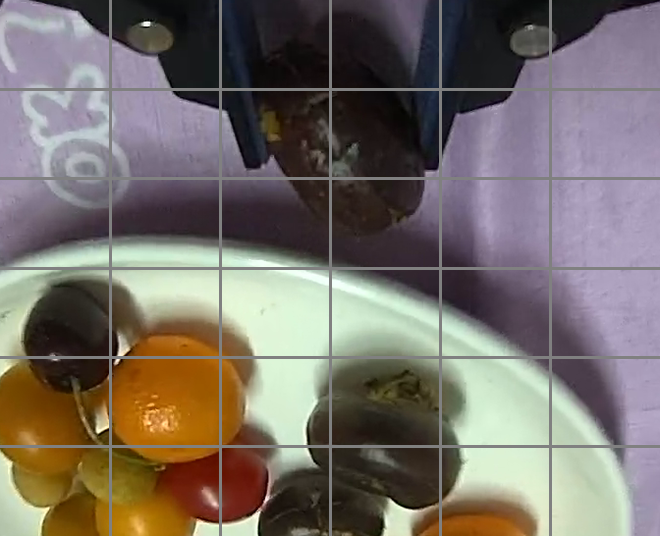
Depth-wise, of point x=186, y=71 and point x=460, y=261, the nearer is point x=186, y=71.
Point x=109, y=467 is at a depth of 16.1 centimeters.
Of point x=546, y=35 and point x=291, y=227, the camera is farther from point x=291, y=227.
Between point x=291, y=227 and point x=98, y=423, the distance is 8.3 centimeters.
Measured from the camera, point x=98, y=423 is 16.8 centimeters away.
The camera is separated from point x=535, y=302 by 15.4 centimeters.
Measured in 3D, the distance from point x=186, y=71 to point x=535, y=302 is 10.8 centimeters.
